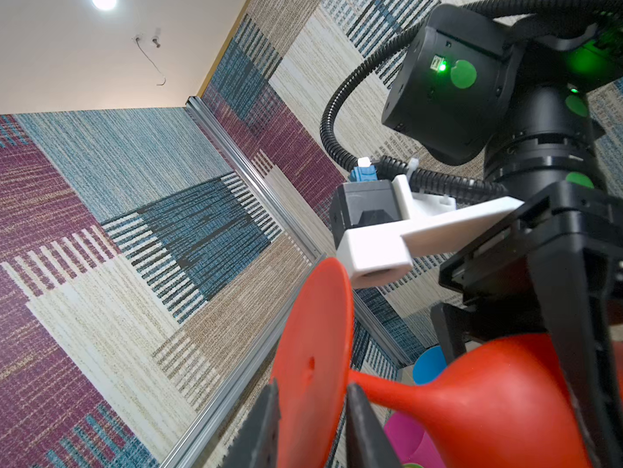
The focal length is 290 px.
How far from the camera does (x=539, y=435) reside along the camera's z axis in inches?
3.76

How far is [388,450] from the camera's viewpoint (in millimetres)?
65

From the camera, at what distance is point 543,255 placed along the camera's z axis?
0.364 ft

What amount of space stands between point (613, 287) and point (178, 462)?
0.483m

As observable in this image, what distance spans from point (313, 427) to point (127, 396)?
46.5 cm

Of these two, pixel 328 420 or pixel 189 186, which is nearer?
pixel 328 420

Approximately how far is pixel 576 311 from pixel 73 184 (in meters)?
0.649

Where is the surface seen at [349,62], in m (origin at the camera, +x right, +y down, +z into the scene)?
(0.083, -0.355, 0.644)

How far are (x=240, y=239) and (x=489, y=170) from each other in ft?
2.010

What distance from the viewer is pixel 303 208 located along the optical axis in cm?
84.6

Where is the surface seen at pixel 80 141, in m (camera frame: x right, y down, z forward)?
(-0.434, -0.162, 0.548)

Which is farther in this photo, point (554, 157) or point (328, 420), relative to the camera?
point (554, 157)

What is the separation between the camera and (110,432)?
39.2cm

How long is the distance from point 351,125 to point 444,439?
67.2cm

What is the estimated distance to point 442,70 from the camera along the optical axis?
16.7 centimetres

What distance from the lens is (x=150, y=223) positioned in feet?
1.870

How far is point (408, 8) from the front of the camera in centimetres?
56.8

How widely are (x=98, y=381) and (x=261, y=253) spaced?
40.5 centimetres

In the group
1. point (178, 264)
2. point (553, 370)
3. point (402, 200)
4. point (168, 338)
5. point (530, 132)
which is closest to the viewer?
point (553, 370)

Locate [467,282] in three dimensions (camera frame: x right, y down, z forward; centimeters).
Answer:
(8.7, 2.5, 16.4)

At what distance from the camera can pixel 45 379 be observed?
0.370 m

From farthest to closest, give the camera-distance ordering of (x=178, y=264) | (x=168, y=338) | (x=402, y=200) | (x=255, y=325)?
(x=255, y=325), (x=178, y=264), (x=168, y=338), (x=402, y=200)

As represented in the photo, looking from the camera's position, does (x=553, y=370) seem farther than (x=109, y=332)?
No
